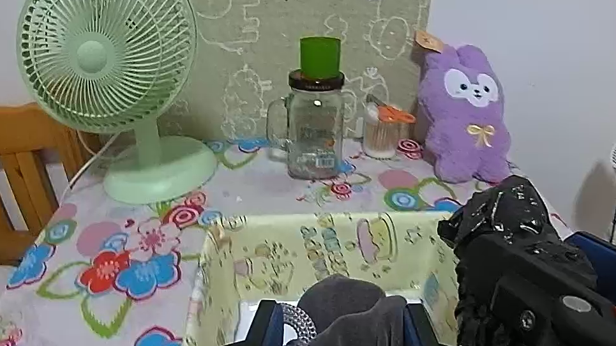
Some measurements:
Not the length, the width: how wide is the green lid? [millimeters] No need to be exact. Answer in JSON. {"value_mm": 48}
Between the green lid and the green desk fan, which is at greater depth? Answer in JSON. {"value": "green lid"}
